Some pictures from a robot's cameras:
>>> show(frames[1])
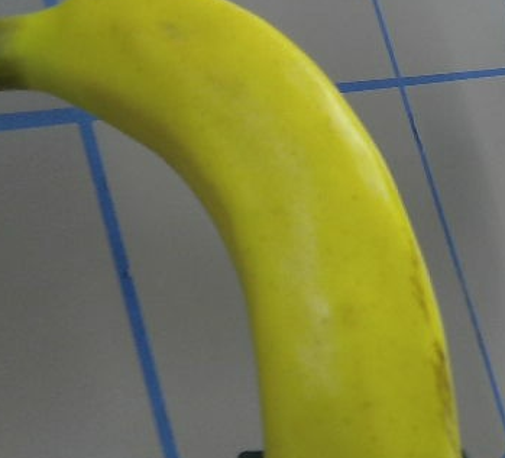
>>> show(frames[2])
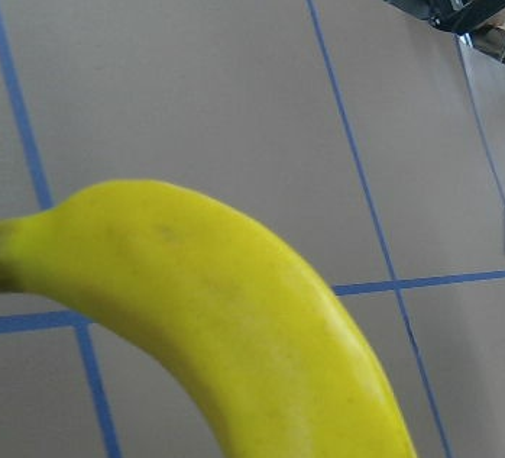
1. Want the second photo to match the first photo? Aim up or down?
Down.
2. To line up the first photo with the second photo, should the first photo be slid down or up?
Down.
